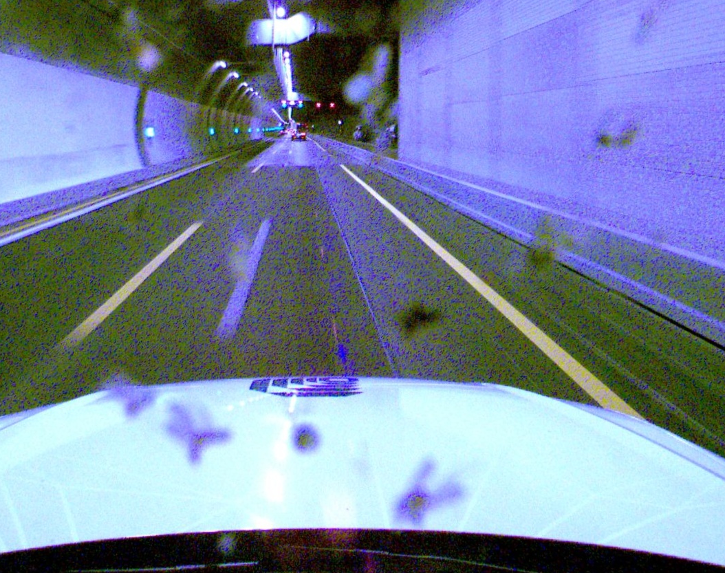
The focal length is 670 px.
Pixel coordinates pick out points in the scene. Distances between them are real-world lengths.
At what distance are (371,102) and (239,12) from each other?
45477 mm

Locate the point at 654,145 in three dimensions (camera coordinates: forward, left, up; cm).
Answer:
(717, -302, 148)

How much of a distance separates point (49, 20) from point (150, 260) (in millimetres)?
8950

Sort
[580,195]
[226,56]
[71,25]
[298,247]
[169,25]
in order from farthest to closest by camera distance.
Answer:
[226,56] > [169,25] > [71,25] > [580,195] > [298,247]

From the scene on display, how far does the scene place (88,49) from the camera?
16.5 meters

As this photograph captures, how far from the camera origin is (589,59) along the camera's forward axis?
8435mm

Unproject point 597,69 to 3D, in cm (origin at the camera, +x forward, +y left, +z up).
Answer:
(826, -291, 267)

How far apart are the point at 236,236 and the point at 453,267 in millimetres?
3460

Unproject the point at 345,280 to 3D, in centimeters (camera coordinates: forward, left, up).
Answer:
(674, 19, 8)

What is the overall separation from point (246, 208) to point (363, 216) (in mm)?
2469

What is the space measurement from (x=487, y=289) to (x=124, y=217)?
7517 millimetres

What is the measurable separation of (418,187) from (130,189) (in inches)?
287

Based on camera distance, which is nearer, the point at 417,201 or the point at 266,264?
the point at 266,264

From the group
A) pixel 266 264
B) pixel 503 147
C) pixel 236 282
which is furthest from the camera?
pixel 503 147

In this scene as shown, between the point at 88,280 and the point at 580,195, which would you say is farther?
the point at 580,195

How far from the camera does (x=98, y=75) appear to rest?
59.9ft

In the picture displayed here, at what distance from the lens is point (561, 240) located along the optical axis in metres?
7.71

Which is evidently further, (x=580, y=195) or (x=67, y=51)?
(x=67, y=51)

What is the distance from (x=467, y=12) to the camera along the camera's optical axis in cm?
1420

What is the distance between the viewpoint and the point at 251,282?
670 cm

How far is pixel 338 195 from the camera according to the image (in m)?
14.8

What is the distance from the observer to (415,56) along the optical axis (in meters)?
20.6

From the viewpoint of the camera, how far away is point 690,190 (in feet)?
21.7
